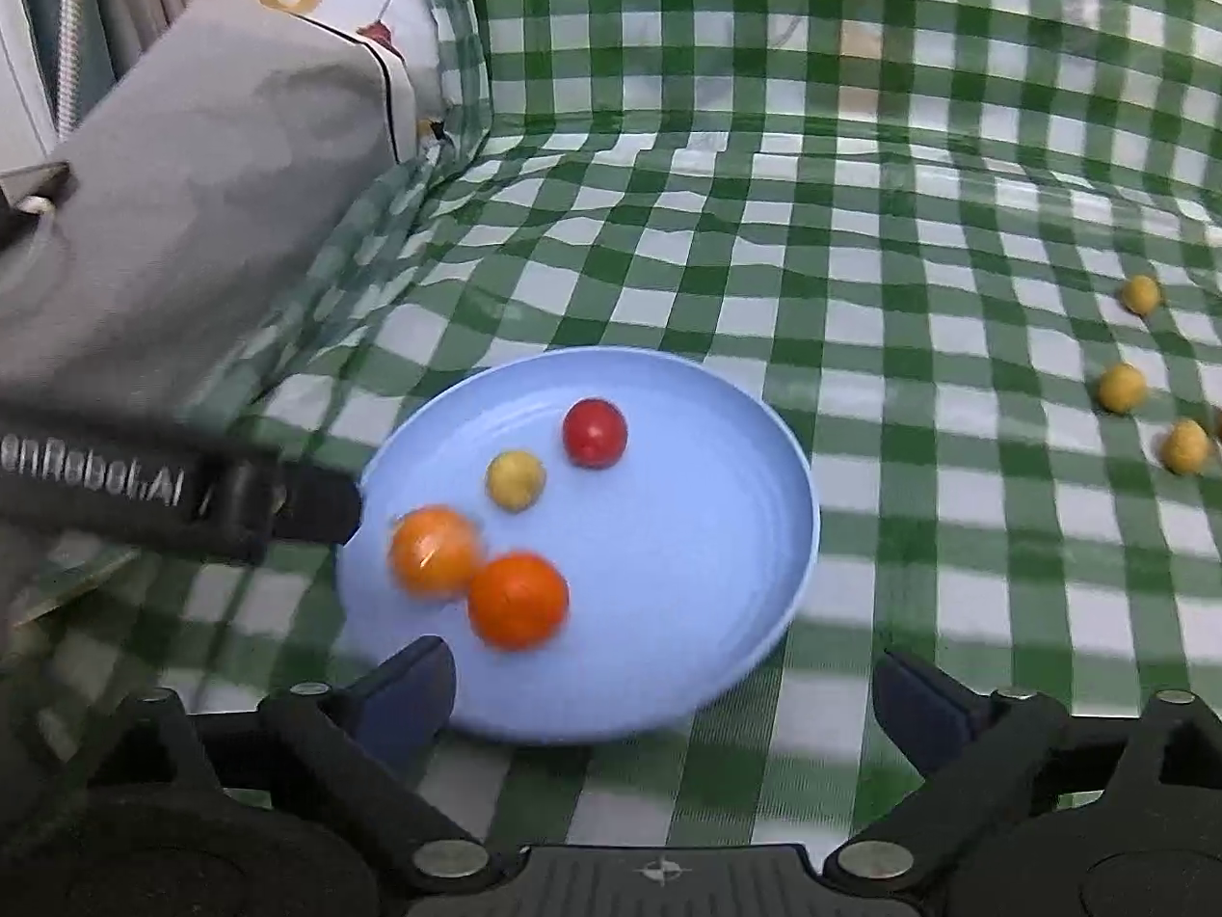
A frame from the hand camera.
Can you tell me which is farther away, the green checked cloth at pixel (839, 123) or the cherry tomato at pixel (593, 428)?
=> the green checked cloth
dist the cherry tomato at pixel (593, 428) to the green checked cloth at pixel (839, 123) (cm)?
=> 39.1cm
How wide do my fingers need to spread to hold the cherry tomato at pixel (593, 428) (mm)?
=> 29mm
